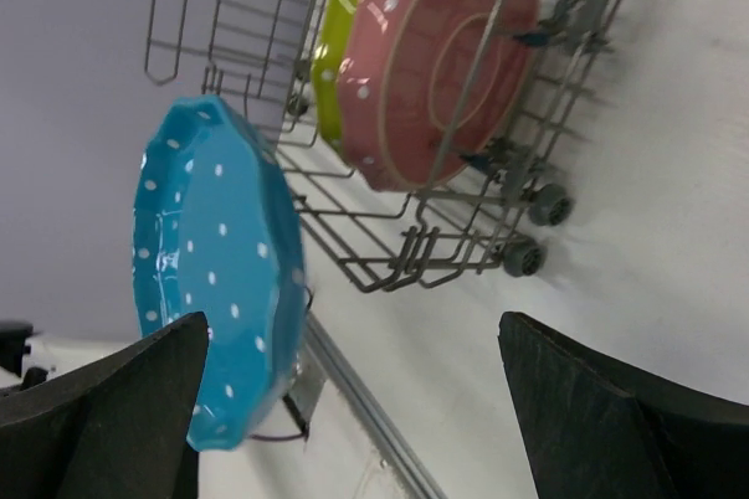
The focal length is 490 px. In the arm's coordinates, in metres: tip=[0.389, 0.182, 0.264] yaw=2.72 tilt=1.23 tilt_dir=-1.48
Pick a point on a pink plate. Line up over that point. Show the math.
Pink plate: at (424, 6)
Going straight down, the gripper lands at: (701, 312)
Error right in the picture ≈ -0.056 m
Error up in the picture ≈ 0.169 m
Picture right, in the arm's axes = (cos(yaw), sin(yaw)) = (cos(2.72), sin(2.72)) = (-0.912, 0.409)
Picture up, in the arm's axes = (-sin(yaw), cos(yaw)) = (-0.409, -0.912)
Move = error right × picture right + error up × picture up = -0.056 × (-0.912, 0.409) + 0.169 × (-0.409, -0.912) = (-0.018, -0.177) m
Goal = tip + move = (0.389, 0.182) + (-0.018, -0.177) = (0.371, 0.005) m
Length of the move = √((-0.018)² + (-0.177)²) = 0.178 m
Lined up before moving (within 0.02 m)? 0.178 ≥ 0.02, so no
